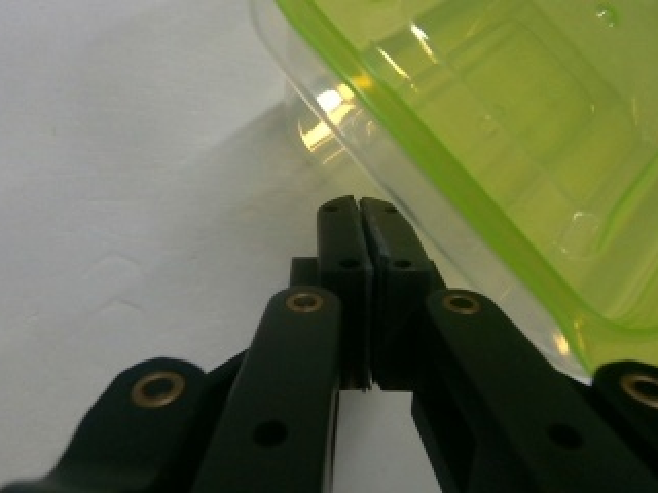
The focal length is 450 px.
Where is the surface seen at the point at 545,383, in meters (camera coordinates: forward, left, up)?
(0.058, -0.028, -0.018)

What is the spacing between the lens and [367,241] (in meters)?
0.090

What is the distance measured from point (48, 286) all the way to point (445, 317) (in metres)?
0.083

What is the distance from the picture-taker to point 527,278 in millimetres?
114

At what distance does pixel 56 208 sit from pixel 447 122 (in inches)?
4.15

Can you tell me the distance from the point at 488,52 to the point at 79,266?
0.143 meters

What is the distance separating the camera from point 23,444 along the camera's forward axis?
87 mm

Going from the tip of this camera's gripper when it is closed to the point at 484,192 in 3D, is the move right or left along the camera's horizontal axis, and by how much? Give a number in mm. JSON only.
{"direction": "right", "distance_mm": 36}

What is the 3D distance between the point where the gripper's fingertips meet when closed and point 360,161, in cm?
1.7

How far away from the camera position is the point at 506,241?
0.114 metres

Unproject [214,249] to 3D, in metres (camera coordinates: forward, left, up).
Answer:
(0.110, 0.028, -0.001)

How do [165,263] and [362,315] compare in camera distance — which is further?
[165,263]

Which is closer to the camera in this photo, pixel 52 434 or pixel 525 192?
pixel 52 434

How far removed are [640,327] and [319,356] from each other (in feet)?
0.419

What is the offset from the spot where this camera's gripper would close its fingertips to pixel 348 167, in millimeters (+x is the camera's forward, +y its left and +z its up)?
(6, -1, 16)

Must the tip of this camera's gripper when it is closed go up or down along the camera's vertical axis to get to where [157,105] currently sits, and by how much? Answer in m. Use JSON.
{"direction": "up", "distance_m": 0.032}

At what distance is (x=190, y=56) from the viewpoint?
4.88 inches

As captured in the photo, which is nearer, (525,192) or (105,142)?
(105,142)

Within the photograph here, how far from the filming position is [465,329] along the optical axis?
0.222 ft

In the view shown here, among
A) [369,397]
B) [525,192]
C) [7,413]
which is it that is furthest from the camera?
[525,192]

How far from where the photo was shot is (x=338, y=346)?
66 millimetres

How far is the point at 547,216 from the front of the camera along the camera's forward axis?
0.456 ft

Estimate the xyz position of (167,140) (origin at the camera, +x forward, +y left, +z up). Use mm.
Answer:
(114, 41, 27)

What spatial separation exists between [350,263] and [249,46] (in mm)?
84

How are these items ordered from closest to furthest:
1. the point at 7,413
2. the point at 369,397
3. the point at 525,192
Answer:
the point at 7,413
the point at 369,397
the point at 525,192

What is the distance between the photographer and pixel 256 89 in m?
0.127
